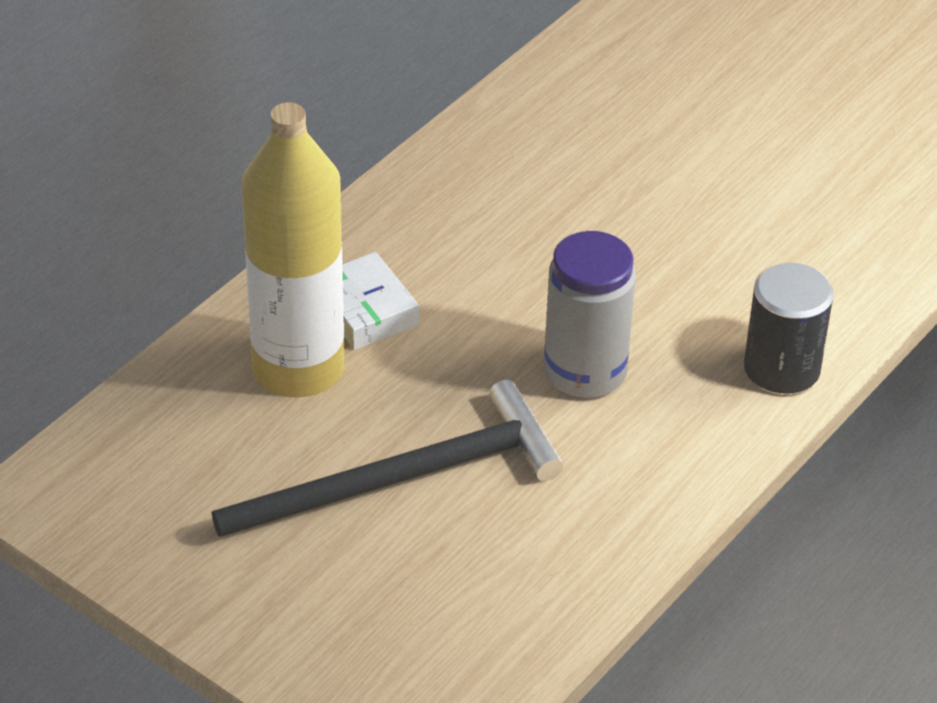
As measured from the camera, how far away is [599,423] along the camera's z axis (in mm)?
2403

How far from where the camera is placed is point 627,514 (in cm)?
232.3

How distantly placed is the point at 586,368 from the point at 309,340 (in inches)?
10.21

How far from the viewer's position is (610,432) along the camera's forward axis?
7.858 feet

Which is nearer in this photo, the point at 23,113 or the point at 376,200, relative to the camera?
the point at 376,200

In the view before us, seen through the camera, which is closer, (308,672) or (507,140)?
(308,672)

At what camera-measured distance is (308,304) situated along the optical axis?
2336 mm

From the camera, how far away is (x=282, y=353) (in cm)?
238.0

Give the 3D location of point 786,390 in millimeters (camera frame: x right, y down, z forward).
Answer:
(301, 37, 2424)

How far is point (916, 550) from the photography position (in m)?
3.28

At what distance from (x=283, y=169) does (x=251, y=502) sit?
11.81 inches

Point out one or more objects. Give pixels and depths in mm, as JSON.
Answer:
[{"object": "jar", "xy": [589, 314], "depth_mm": 2340}, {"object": "hammer", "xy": [406, 466], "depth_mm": 2330}]

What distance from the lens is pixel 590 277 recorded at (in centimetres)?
232.3

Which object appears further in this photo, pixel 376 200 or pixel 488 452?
pixel 376 200

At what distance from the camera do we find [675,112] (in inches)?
107.29

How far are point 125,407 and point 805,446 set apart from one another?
2.090 ft

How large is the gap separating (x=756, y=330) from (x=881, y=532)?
98.0 centimetres

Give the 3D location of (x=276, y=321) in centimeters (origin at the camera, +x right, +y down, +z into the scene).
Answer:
(-17.6, -2.7, 235.2)
